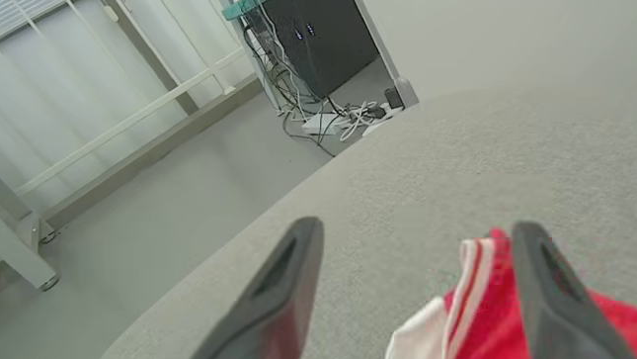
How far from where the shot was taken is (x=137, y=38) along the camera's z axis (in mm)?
2783

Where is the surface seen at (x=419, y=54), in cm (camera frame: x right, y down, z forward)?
(20.0, -24.9, 96.2)

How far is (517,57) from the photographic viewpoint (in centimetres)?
76.0

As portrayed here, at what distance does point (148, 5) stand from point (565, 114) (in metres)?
2.724

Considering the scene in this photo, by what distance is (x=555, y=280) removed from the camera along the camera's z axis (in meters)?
0.083

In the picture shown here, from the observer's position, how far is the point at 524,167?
1.057 ft

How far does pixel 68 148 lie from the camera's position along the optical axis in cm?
328.2

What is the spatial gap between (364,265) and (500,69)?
62.2cm

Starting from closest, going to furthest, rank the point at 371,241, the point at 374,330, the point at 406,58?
the point at 374,330 → the point at 371,241 → the point at 406,58

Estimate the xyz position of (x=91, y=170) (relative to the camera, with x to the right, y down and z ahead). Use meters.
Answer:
(-1.418, -0.050, 3.443)

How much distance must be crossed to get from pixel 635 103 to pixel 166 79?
279.2 centimetres

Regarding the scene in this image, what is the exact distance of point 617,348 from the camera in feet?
0.218

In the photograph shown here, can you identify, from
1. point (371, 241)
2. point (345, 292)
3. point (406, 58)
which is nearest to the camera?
point (345, 292)

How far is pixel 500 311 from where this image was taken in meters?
0.197

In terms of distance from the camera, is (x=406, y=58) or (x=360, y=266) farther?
(x=406, y=58)

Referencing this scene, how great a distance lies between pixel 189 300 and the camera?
40.2 cm

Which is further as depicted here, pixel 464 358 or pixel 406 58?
pixel 406 58

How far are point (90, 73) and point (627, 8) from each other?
9.246 ft

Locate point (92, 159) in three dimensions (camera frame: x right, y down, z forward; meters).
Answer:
(-1.398, -0.118, 3.413)

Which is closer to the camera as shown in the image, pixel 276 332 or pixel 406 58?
pixel 276 332

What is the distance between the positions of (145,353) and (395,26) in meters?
0.792

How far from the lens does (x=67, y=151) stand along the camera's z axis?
10.786ft

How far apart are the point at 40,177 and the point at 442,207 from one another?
3.401 metres
